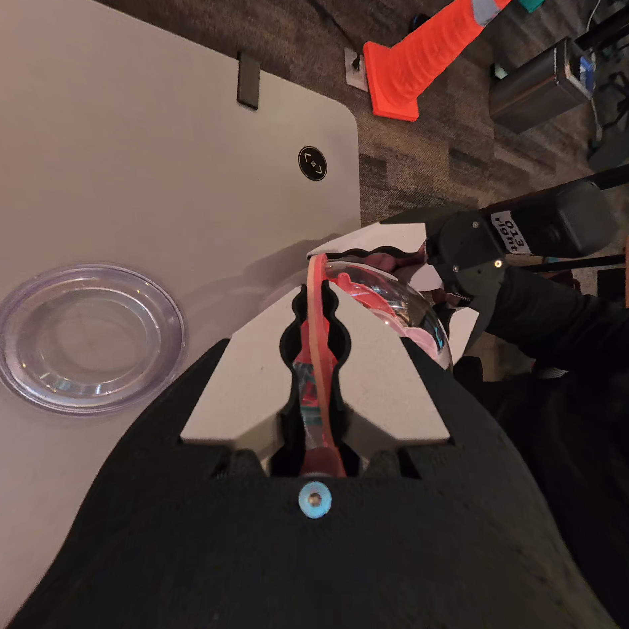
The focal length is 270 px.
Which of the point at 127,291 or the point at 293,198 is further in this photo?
the point at 293,198

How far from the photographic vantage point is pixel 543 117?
68.12 inches

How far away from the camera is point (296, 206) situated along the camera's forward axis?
0.910ft

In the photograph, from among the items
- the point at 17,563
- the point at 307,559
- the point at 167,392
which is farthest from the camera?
the point at 17,563

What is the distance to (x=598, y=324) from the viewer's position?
36.7 cm

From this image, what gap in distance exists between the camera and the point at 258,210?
25.8 cm

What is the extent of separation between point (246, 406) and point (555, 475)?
15.41 inches

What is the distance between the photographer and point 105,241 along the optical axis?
0.20 metres

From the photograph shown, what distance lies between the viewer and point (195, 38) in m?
0.87

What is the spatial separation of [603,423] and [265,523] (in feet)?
1.39

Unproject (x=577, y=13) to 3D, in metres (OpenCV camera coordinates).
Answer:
(2.393, -2.745, 2.402)

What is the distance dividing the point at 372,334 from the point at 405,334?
9.6 centimetres

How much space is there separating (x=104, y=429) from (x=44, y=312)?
0.306ft

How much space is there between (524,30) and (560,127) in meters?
0.82

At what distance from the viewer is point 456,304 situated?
0.25 m

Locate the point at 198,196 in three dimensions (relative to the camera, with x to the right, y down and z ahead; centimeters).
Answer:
(-9.9, -10.2, 23.1)

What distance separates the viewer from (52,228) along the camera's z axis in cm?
18.5

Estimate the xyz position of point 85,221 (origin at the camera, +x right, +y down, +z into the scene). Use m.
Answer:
(-0.165, -0.067, 0.194)

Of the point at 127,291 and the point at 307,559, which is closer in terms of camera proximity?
the point at 307,559

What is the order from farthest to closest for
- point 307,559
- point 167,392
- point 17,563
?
point 17,563
point 167,392
point 307,559

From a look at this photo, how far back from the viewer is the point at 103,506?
0.171 feet

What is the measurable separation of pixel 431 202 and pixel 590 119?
8.999 feet

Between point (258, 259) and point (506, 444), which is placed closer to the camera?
point (506, 444)
